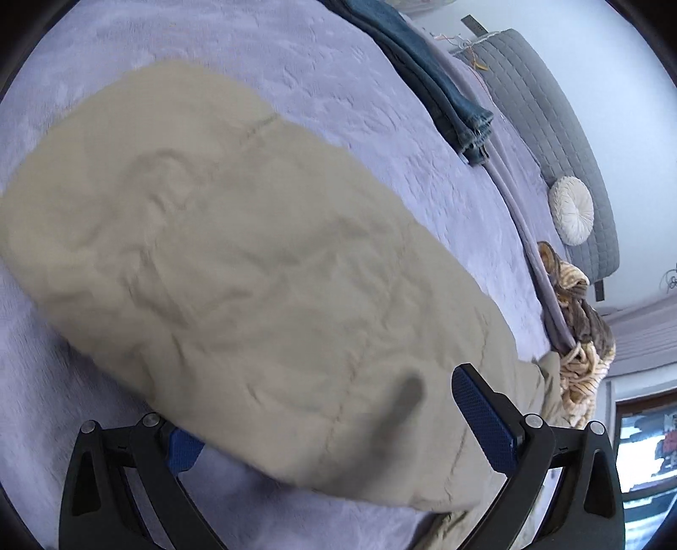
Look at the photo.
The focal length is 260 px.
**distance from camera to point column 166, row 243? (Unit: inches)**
3.0 in from the camera.

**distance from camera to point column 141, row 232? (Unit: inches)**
2.8 in from the camera.

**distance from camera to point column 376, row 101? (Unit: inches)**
6.6 in from the camera.

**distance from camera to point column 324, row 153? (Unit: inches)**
4.6 in from the camera.

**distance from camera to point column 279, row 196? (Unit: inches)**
4.0 in from the camera.

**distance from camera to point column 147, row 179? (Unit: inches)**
2.9 in from the camera.

